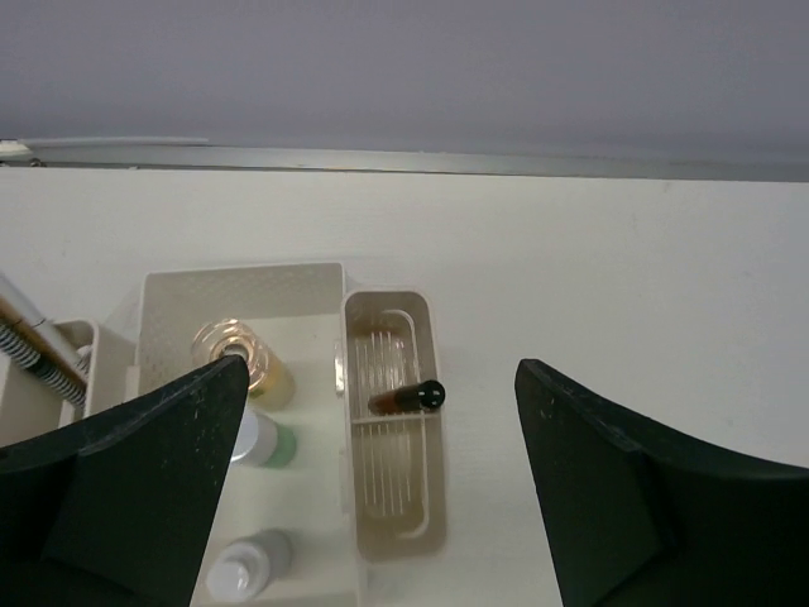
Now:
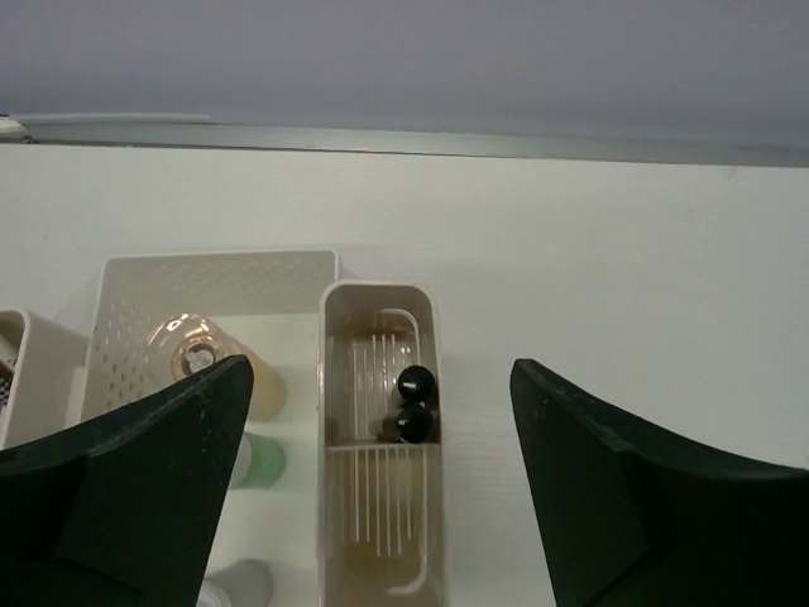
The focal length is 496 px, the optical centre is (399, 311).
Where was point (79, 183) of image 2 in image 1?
[91, 203]
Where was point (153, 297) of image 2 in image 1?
[181, 306]
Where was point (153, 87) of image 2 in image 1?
[158, 114]
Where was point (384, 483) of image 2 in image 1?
[395, 448]
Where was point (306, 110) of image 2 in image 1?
[298, 133]
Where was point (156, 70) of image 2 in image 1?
[162, 100]
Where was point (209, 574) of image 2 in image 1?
[235, 544]
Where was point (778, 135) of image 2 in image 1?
[703, 152]
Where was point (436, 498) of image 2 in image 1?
[437, 456]
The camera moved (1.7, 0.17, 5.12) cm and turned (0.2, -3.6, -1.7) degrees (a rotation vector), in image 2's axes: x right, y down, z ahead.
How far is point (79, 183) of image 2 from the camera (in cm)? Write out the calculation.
In image 1: (91, 203)
Lens distortion: small
Corrected for the turn = (91, 203) rotated by (-0.2, 3.6, 1.7) degrees = (136, 200)
Shift in x = 136 − 79 = 57 px
Pixels from centre = 136 − 399 = -263 px
Depth = (focal length × move right − pixels from centre × move ahead) ÷ shift = (496 × 1.7 − (-263) × 5.12) ÷ 57 = (843.2 − (-1346.56)) ÷ 57 = 2189.76 ÷ 57 = 38.4 cm
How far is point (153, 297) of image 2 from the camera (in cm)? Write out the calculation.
In image 1: (181, 306)
Lens distortion: small
Corrected for the turn = (181, 306) rotated by (-0.2, 3.6, 1.7) degrees = (217, 302)
Shift in x = 217 − 153 = 64 px
Pixels from centre = 217 − 399 = -182 px
Depth = (focal length × move right − pixels from centre × move ahead) ÷ shift = (496 × 1.7 − (-182) × 5.12) ÷ 64 = (843.2 − (-931.84)) ÷ 64 = 1775.04 ÷ 64 = 27.7 cm
